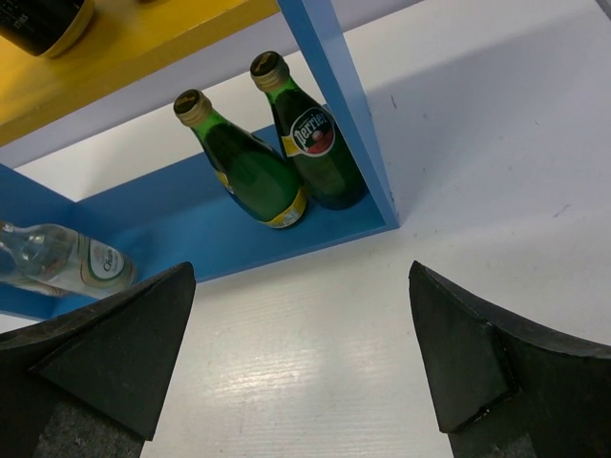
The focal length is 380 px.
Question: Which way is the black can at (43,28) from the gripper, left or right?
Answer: Left

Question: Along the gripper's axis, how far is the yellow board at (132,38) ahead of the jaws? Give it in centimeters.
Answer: Roughly 12.7 cm

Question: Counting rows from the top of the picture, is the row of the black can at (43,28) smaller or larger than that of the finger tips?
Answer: Smaller

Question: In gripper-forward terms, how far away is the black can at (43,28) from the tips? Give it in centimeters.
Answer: Roughly 13.9 cm

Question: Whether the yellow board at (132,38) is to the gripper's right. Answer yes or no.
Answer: No

